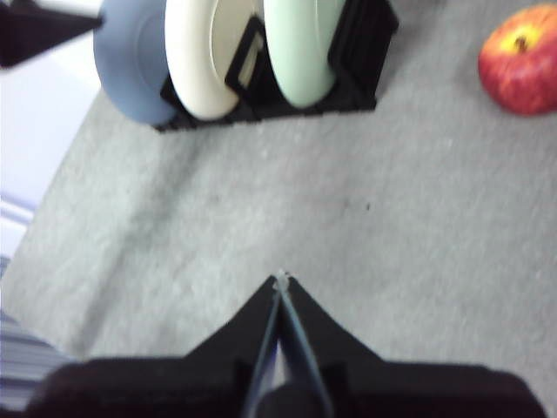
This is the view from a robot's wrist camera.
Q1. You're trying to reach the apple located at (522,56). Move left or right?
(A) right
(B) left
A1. (A)

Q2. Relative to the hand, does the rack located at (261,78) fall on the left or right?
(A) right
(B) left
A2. (B)

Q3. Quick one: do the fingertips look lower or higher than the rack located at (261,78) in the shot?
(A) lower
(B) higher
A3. (A)

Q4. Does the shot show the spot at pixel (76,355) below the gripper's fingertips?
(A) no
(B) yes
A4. (B)

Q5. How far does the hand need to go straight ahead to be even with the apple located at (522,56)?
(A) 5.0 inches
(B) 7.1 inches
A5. (B)

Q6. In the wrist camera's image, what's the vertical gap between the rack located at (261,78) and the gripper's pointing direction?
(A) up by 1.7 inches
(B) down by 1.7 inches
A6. (A)

